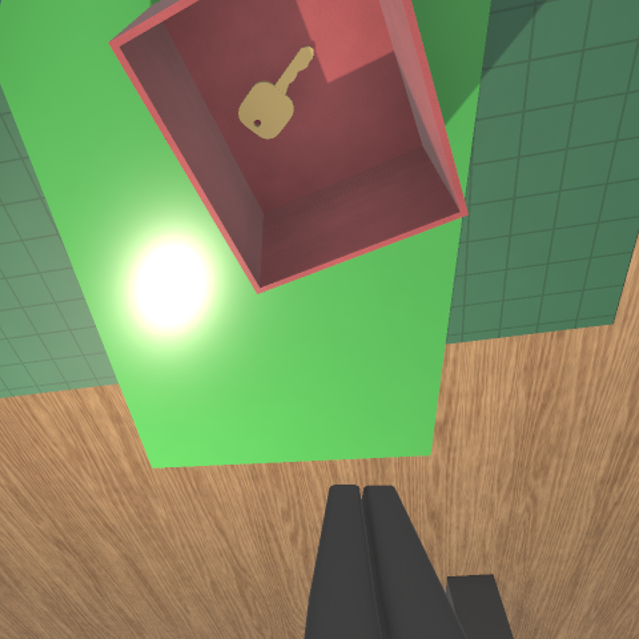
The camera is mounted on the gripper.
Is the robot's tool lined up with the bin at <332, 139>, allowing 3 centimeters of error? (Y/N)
Y
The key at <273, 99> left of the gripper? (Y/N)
Y
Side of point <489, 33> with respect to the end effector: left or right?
Right
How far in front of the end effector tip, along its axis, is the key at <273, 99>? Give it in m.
0.222 meters
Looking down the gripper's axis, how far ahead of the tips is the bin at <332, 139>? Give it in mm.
225 millimeters
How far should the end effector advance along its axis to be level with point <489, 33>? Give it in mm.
229 millimeters
